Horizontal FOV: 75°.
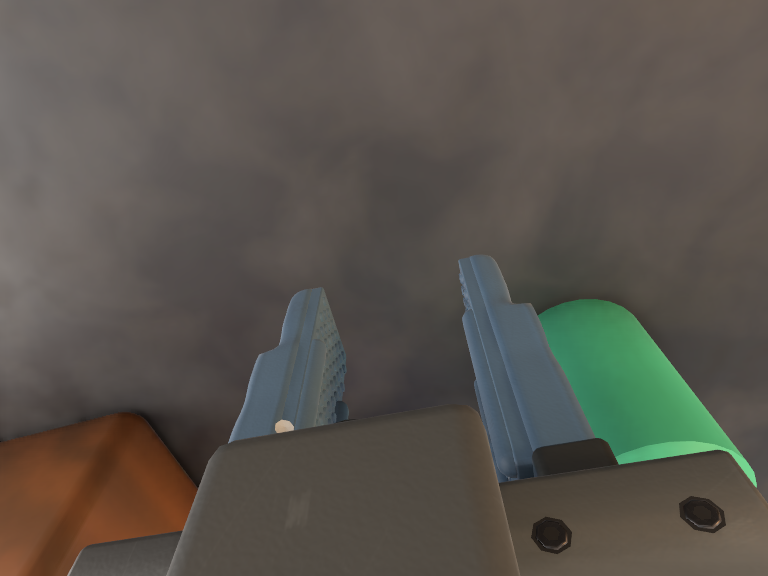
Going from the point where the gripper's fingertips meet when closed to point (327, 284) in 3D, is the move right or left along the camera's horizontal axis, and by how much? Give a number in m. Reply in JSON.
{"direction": "left", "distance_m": 0.028}

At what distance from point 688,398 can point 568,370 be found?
0.038 m

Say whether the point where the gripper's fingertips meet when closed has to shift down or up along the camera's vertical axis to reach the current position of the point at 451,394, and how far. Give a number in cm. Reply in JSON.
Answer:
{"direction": "down", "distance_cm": 4.4}

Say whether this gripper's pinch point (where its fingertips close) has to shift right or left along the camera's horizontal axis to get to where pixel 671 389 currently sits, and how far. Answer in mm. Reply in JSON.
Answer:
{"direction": "right", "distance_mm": 90}

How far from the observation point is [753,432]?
0.253 m

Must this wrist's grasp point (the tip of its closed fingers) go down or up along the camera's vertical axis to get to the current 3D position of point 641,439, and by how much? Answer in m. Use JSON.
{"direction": "down", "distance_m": 0.038}

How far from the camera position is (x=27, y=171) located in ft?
0.605

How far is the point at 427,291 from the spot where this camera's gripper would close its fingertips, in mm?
55

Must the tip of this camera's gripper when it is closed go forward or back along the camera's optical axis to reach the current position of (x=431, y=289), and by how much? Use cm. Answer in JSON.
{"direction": "forward", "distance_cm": 5.2}

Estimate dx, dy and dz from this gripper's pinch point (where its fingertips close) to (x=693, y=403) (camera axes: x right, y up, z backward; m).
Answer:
(0.096, -0.031, -0.006)

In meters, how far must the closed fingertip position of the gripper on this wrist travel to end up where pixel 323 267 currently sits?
0.057

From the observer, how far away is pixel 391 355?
8.98 inches

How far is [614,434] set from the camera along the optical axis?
154mm

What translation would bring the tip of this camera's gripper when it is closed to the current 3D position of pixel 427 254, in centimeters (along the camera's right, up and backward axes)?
(1.3, 2.0, -4.4)

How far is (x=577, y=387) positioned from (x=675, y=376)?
0.034m

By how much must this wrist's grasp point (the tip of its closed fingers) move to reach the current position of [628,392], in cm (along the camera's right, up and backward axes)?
(7.5, -2.7, -0.7)

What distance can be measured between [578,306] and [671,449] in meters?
0.075

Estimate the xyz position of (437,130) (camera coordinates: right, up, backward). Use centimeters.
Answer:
(1.9, 5.5, -17.7)

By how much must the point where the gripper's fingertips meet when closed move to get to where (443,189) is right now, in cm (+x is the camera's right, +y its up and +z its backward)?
(1.8, 4.4, -3.0)

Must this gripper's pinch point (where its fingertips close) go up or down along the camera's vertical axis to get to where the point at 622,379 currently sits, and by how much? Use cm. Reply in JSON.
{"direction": "down", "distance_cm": 2.4}
